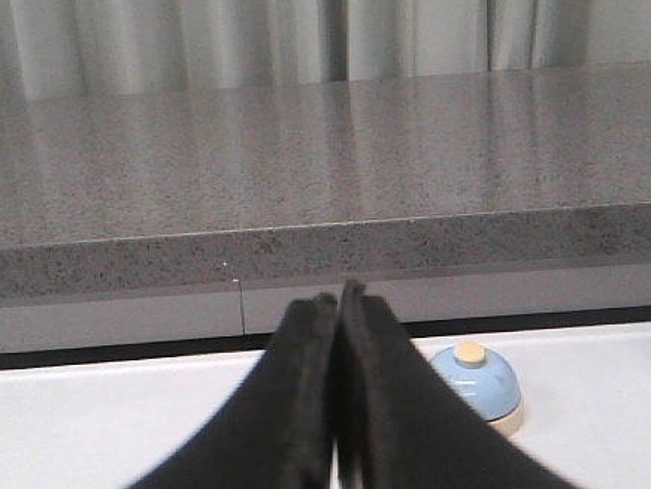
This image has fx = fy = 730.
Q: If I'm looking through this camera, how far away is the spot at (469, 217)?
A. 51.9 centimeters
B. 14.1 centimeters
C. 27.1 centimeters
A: A
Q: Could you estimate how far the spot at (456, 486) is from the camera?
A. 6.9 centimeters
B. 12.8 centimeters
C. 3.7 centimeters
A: A
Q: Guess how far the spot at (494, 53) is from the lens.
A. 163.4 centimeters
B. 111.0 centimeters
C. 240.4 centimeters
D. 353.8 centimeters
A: B
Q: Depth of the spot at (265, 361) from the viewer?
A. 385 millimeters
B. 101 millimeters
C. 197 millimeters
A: B
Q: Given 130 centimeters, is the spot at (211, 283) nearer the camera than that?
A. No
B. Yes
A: B
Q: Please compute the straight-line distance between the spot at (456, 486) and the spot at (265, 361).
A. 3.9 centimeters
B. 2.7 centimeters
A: A
